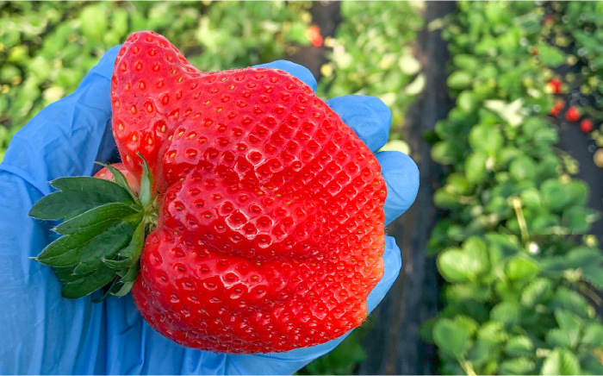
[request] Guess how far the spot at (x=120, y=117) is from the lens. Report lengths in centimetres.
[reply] 18.8 centimetres
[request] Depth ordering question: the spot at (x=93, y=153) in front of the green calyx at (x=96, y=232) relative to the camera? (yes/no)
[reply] no
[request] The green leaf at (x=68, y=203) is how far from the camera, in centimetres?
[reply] 17.4 centimetres
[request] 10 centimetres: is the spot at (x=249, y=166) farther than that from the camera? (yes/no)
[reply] yes
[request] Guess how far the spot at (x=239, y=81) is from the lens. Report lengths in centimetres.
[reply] 19.0 centimetres
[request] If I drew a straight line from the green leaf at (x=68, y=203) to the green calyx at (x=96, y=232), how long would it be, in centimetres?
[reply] 1.5 centimetres
